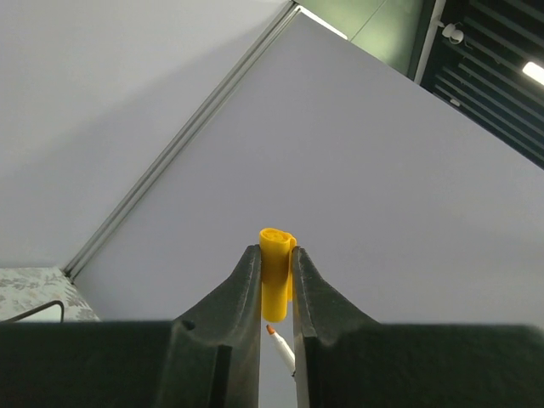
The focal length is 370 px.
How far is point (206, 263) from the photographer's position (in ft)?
3.057

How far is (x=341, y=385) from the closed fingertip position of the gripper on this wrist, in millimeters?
114

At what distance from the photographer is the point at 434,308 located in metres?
0.781

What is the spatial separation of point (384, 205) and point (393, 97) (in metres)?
0.265

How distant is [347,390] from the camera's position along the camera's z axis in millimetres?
32

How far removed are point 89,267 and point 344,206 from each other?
0.709m

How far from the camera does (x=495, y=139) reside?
0.800 metres

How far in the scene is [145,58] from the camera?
0.743 meters

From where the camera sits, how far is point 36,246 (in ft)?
2.846

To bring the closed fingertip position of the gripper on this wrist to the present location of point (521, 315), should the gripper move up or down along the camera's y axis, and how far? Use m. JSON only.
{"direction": "down", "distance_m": 0.214}

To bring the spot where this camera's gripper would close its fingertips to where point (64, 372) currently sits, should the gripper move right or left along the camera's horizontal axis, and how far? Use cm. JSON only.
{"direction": "left", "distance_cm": 2.1}

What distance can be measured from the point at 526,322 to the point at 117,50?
0.975 metres

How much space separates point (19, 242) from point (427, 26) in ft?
8.226

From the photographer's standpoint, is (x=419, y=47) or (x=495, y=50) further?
(x=419, y=47)

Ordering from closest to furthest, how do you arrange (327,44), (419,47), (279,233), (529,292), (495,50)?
1. (279,233)
2. (529,292)
3. (327,44)
4. (495,50)
5. (419,47)

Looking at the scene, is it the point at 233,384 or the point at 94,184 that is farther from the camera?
the point at 94,184

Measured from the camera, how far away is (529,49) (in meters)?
2.069

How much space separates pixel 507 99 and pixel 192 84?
2.530 m

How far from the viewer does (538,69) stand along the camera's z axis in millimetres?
2089

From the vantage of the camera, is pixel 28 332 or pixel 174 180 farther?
pixel 174 180

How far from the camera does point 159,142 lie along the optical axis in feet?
3.111

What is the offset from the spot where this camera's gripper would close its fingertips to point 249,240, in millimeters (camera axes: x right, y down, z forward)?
(-59, 70, 765)

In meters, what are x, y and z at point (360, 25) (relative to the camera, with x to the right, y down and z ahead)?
(0.468, -0.937, 1.906)

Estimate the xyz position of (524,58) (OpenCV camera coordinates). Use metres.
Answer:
(1.513, -0.873, 2.118)

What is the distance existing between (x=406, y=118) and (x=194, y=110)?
21.11 inches

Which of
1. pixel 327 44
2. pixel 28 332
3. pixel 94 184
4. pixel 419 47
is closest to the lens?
pixel 28 332

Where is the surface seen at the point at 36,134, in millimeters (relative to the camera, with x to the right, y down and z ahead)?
(-429, -127, 678)
